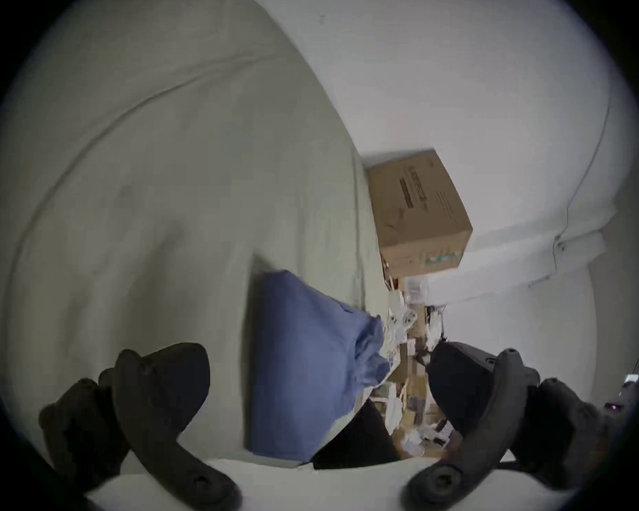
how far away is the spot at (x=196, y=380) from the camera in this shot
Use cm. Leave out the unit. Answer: 6.9
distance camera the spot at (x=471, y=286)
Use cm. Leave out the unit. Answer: 261.5
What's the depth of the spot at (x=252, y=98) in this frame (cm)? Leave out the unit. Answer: 22.5
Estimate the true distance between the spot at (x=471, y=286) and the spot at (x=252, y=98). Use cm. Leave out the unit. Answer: 362.4
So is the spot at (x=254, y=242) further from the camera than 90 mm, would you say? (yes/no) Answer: Yes
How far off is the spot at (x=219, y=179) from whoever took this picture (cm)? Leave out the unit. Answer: 16.1
